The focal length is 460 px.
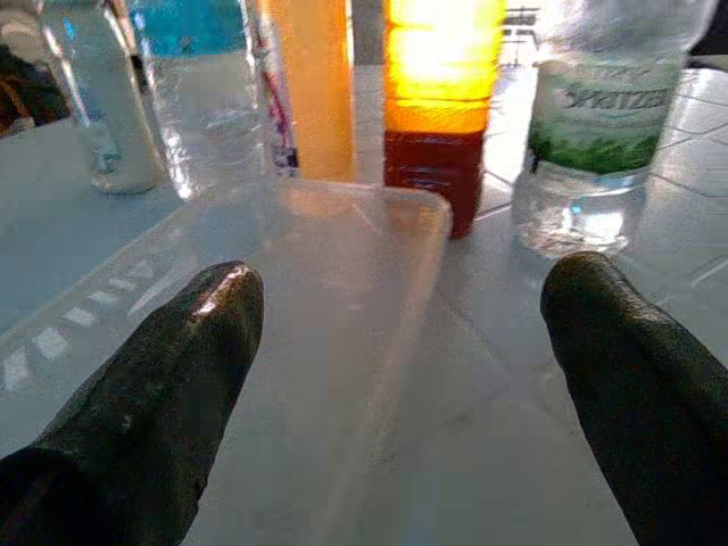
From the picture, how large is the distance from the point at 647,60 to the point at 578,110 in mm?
28

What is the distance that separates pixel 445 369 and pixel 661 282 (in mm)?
115

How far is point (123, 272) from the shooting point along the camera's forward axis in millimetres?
219

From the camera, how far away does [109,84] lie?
292 millimetres

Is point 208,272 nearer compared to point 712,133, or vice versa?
point 208,272

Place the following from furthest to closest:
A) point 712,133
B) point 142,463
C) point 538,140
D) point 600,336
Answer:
point 712,133
point 538,140
point 600,336
point 142,463

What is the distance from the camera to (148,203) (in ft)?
0.966

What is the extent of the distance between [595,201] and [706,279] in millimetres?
62

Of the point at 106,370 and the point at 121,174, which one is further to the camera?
the point at 121,174

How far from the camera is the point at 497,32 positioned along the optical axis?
196 mm

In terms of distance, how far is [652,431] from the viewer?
6.5 cm

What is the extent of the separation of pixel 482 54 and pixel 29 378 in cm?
22.0

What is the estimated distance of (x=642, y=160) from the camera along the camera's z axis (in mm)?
187

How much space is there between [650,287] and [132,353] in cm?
21.1

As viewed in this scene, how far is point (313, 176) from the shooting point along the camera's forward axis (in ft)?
0.864

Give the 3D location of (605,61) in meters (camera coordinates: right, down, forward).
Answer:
(0.093, -0.079, 0.176)

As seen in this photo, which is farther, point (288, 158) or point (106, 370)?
point (288, 158)

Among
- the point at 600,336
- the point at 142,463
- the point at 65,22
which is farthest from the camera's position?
the point at 65,22

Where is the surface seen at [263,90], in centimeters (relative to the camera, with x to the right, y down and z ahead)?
(-5.3, -9.4, 24.2)

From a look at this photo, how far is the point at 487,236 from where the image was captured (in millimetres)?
250

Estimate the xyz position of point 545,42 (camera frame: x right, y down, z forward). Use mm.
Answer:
(76, -94, 191)

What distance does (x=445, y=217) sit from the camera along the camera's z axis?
0.785ft

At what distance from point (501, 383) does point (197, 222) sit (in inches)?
7.51
